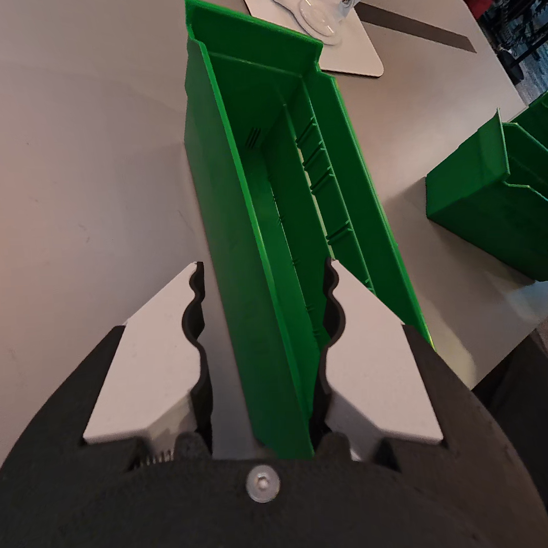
Of the grey table located at column 41, row 139 and the long green bin located at column 277, row 182, the camera is farther from the long green bin.
The surface at column 524, row 168 has a depth from the camera of 40 centimeters.
The surface at column 368, row 302 sits 10 centimeters from the camera.
Out of the surface at column 518, row 427 and the surface at column 219, row 17, the one further from the camera is the surface at column 518, row 427.
